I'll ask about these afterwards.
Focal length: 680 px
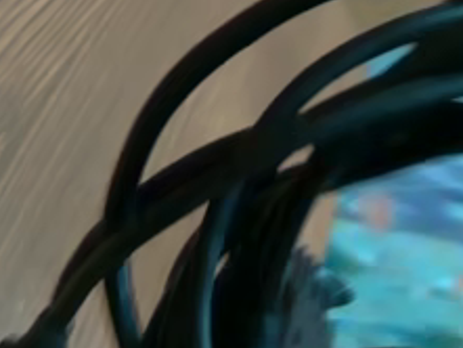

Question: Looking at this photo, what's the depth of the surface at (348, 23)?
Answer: Around 91.6 cm

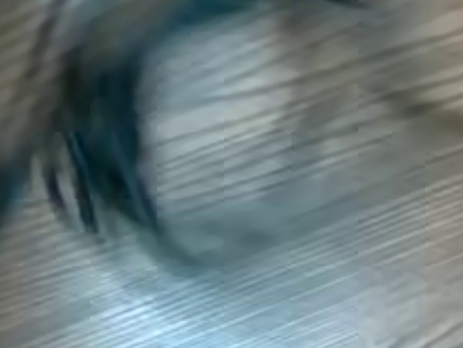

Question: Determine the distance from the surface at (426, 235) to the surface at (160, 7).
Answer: Around 18.2 cm

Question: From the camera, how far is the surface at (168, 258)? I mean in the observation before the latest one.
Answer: Around 55.2 cm

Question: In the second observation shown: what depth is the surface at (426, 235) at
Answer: Around 36.0 cm

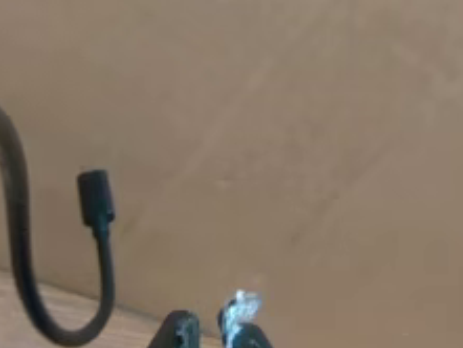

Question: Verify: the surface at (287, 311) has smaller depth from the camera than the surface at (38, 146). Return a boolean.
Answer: False

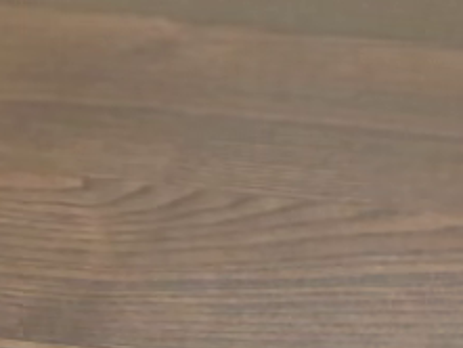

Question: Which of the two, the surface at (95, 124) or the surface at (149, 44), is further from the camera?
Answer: The surface at (149, 44)

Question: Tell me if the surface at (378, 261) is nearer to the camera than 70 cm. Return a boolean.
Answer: True

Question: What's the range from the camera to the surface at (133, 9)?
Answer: Around 61.6 cm

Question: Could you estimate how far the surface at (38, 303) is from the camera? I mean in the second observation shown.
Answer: Around 31.9 cm

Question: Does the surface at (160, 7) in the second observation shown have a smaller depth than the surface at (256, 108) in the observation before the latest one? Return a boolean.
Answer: True

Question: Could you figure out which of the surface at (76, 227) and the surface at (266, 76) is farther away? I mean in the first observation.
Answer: The surface at (266, 76)

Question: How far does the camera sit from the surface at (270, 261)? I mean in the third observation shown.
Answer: Around 69.5 cm

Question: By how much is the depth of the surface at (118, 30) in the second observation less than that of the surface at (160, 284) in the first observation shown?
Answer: 25.1 cm

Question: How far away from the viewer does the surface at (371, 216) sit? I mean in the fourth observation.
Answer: Around 40.3 cm

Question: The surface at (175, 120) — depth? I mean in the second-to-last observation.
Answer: Around 56.7 cm

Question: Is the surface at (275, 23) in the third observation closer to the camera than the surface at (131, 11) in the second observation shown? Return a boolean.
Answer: False

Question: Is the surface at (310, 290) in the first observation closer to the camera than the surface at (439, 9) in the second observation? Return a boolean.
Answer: False

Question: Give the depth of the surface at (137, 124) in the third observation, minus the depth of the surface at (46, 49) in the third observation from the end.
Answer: 28.6 cm

